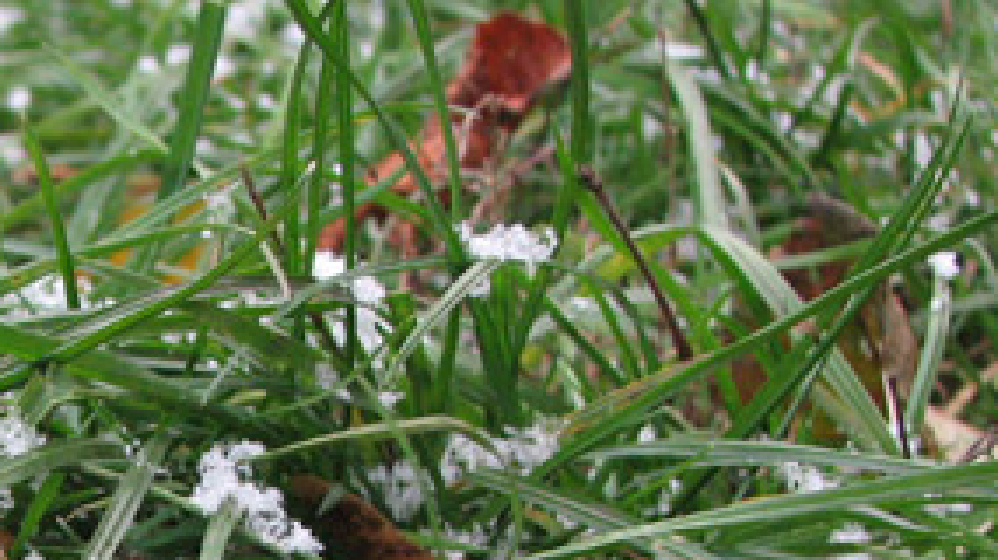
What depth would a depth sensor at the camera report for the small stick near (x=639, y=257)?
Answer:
The distance between the camera and the small stick near (x=639, y=257) comes out to 25.5 cm.
